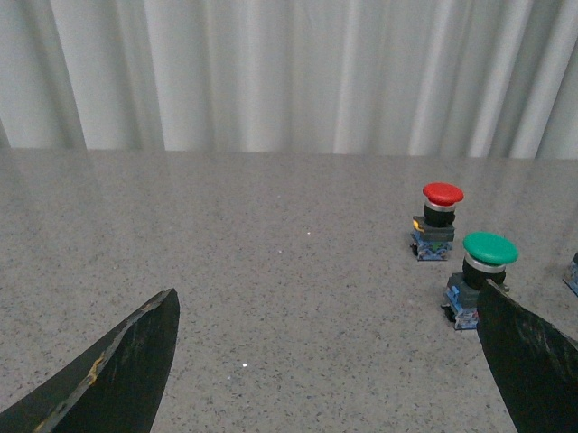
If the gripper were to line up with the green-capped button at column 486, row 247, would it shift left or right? right
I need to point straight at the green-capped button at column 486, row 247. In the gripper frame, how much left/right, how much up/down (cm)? 14.3 centimeters right and 8.6 centimeters down
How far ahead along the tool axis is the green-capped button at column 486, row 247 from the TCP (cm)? ~15.1 centimeters
